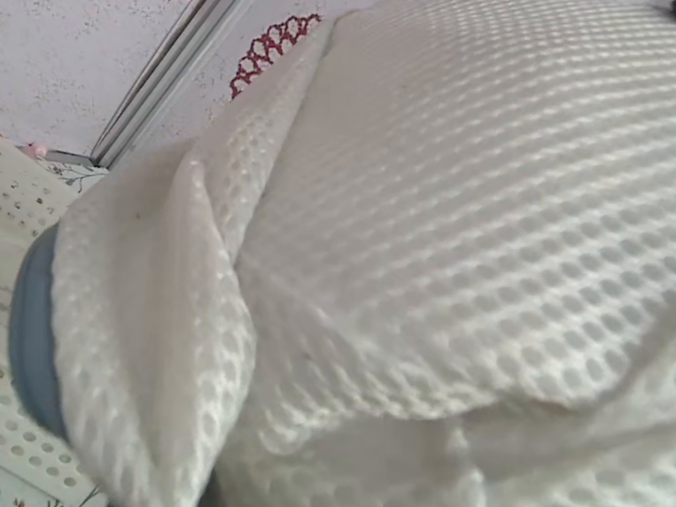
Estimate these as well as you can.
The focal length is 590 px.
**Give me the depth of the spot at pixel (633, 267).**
Its depth is about 94 mm.

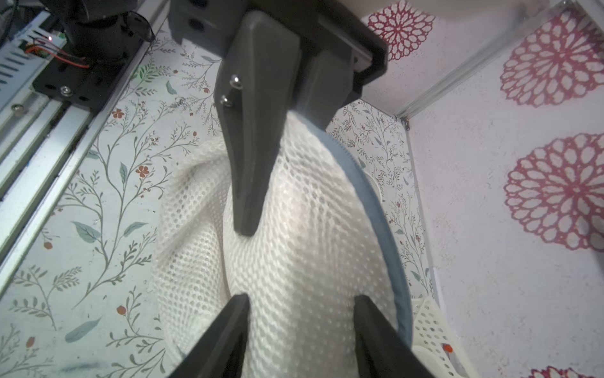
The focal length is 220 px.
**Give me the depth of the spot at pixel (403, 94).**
Its depth is about 743 mm.

